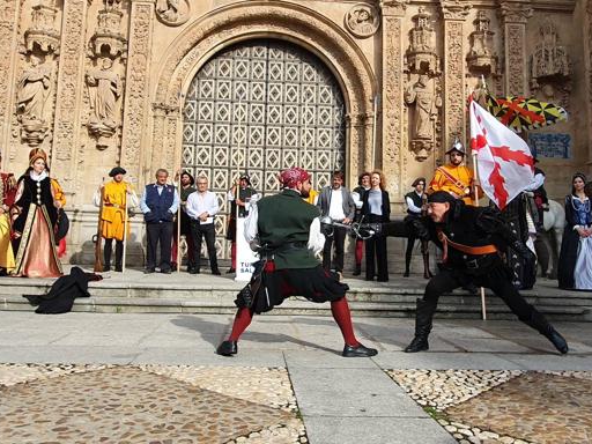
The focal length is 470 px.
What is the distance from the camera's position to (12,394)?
2.86m

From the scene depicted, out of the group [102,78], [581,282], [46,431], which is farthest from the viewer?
[102,78]

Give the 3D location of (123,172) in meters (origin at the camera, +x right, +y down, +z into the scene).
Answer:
(-3.29, -0.94, 9.02)

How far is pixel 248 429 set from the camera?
240 centimetres

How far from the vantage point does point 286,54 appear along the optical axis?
1249 cm

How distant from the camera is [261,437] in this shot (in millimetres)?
2309

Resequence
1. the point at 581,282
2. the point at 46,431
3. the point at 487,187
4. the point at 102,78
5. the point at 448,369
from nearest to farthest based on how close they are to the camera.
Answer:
the point at 46,431 < the point at 448,369 < the point at 487,187 < the point at 581,282 < the point at 102,78

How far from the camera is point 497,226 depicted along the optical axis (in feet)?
14.4

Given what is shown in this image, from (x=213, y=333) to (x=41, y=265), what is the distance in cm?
409

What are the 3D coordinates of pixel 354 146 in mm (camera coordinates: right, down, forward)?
(1481, -1921, 12014)

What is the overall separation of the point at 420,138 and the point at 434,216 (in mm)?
7599

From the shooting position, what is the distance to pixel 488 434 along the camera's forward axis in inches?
94.9

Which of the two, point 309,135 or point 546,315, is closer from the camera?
point 546,315

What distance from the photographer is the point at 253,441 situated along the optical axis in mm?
2268

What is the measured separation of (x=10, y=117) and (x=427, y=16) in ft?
34.0

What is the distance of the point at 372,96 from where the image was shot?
12.0 metres

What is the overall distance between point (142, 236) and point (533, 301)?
8.21 metres

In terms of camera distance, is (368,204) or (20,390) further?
(368,204)

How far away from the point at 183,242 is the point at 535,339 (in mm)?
8155

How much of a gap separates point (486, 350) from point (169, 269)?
622 centimetres

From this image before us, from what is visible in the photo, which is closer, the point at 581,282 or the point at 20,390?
the point at 20,390

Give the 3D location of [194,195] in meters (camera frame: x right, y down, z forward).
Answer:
(-1.96, -0.50, 9.17)

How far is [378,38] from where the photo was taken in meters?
12.1
